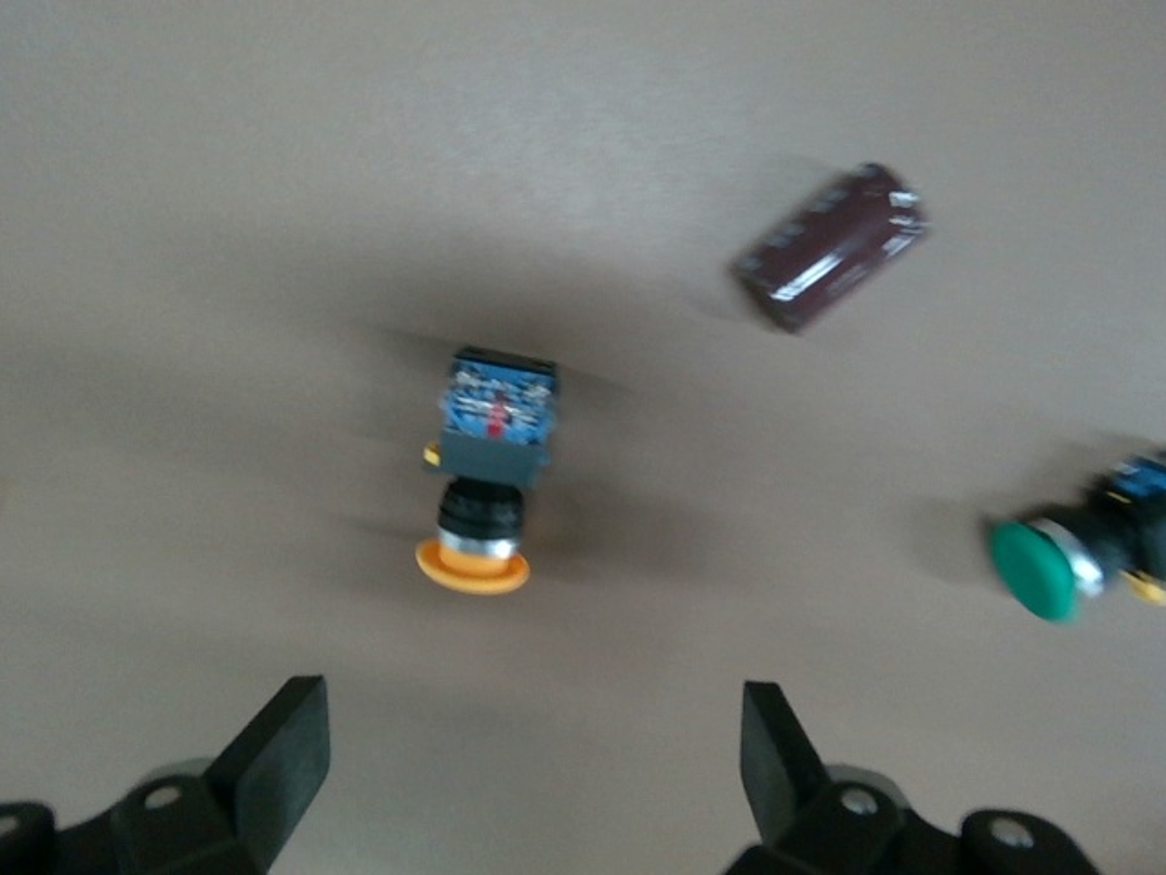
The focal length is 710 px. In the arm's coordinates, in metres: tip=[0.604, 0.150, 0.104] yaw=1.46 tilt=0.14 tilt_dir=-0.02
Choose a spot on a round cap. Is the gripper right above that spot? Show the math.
Round cap: at (472, 566)
Where the gripper would land: (551, 530)
Error right in the image ≈ -0.025 m
Error up in the image ≈ 0.000 m
Image right, in the arm's axes = (cos(yaw), sin(yaw)) = (cos(1.46), sin(1.46)) = (0.111, 0.994)
Image up, in the arm's axes = (-sin(yaw), cos(yaw)) = (-0.994, 0.111)
Move = error right × image right + error up × image up = -0.025 × (0.111, 0.994) + 0.000 × (-0.994, 0.111) = (-0.003, -0.025) m
Goal = tip + move = (0.604, 0.150) + (-0.003, -0.025) = (0.601, 0.125) m
Distance to move = √((-0.003)² + (-0.025)²) = 0.025 m
Lined up (within 0.02 m)? 0.025 ≥ 0.02, so no
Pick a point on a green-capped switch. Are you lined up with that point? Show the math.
Green-capped switch: at (1066, 556)
Where the gripper would land: (551, 530)
Error right in the image ≈ 0.179 m
Error up in the image ≈ -0.003 m
Image right, in the arm's axes = (cos(yaw), sin(yaw)) = (cos(1.46), sin(1.46)) = (0.111, 0.994)
Image up, in the arm's axes = (-sin(yaw), cos(yaw)) = (-0.994, 0.111)
Move = error right × image right + error up × image up = 0.179 × (0.111, 0.994) + (-0.003) × (-0.994, 0.111) = (0.023, 0.178) m
Goal = tip + move = (0.604, 0.150) + (0.023, 0.178) = (0.627, 0.328) m
Distance to move = √(0.023² + 0.178²) = 0.179 m
Lined up (within 0.02 m)? 0.179 ≥ 0.02, so no
